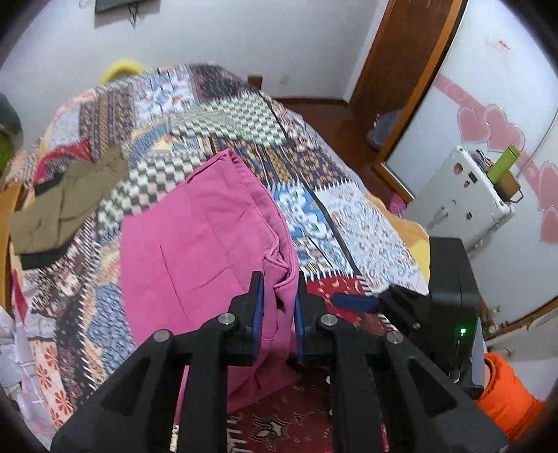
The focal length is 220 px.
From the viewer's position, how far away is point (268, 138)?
471 millimetres

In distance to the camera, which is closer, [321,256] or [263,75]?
[321,256]

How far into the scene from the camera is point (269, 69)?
1.40 metres

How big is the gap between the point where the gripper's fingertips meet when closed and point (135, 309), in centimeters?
14.1

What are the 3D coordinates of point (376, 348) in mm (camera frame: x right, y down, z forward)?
(36, 46, 63)

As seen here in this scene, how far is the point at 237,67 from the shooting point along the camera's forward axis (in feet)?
4.13

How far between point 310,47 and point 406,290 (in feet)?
6.42

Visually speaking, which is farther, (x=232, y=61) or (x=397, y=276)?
(x=232, y=61)

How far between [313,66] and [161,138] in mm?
1855

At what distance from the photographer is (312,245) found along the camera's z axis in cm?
29.6

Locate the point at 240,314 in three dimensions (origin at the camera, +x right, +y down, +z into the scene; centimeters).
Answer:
(-1.6, 3.7, 8.2)

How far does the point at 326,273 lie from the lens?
0.844 feet

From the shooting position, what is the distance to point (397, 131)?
1.12m

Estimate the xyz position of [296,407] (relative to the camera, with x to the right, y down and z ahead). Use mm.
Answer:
(13, 146, 124)

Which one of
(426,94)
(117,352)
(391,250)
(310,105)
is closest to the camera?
(117,352)

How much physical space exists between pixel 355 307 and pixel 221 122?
0.43m

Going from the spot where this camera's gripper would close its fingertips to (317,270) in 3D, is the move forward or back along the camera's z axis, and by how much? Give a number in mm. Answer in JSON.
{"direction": "forward", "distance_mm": 124}

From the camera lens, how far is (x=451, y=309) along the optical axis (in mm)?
72

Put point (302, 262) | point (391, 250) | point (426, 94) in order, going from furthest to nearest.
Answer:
point (426, 94)
point (391, 250)
point (302, 262)

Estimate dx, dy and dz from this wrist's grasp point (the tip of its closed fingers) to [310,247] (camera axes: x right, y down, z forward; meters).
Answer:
(0.042, -0.003, 0.160)

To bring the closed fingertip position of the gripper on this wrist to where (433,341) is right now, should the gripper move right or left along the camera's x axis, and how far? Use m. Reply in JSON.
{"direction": "right", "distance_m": 0.083}

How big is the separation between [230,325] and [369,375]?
0.05m

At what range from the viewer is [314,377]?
0.13 meters

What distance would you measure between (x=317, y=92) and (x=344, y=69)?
0.40m

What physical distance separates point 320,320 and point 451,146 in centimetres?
129.2

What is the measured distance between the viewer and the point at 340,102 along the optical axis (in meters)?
2.06
